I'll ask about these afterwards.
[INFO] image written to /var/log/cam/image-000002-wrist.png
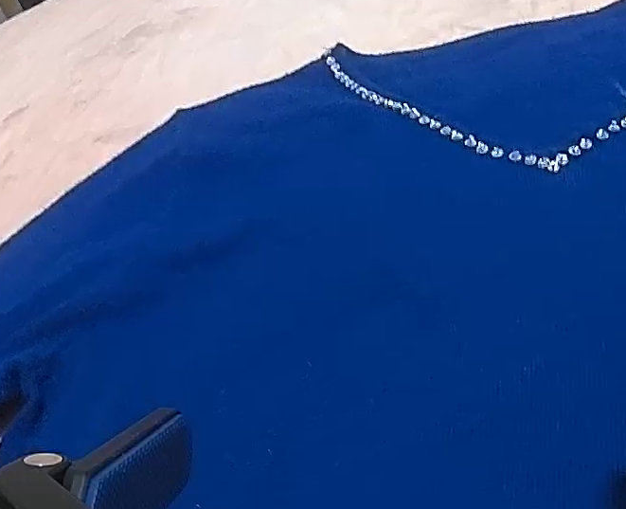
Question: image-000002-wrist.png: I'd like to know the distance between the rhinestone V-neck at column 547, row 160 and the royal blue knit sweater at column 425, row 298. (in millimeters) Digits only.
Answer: 77

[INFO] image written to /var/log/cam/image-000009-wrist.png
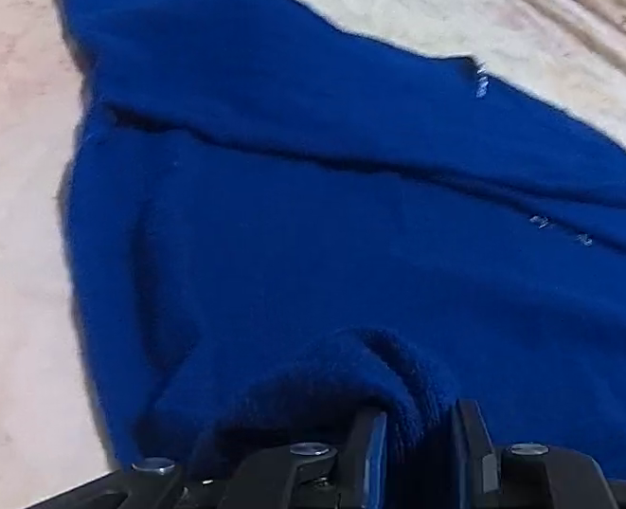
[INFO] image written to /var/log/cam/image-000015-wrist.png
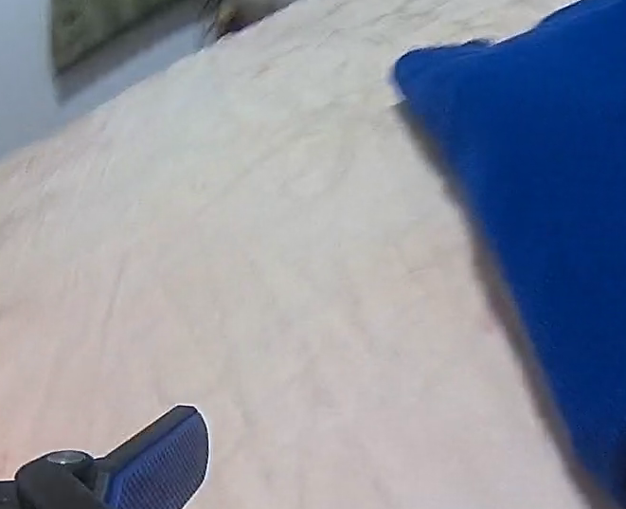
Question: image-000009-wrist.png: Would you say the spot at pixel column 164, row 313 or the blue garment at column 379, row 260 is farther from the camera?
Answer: blue garment at column 379, row 260

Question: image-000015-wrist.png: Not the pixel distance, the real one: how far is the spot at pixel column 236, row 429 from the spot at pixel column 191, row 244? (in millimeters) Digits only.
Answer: 148

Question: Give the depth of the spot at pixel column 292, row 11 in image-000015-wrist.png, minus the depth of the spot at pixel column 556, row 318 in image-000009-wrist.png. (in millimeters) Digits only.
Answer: 368

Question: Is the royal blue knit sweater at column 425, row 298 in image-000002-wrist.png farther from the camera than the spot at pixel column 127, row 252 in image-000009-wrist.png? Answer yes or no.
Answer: No

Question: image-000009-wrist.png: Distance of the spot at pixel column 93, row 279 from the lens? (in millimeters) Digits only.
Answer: 247

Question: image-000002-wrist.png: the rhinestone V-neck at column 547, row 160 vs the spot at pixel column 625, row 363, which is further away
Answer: rhinestone V-neck at column 547, row 160

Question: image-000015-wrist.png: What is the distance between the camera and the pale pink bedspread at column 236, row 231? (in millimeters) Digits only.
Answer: 349

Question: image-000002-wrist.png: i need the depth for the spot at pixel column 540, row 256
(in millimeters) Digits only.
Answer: 222

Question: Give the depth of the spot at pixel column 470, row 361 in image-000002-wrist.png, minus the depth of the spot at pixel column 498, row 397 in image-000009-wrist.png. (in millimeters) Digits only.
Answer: -79

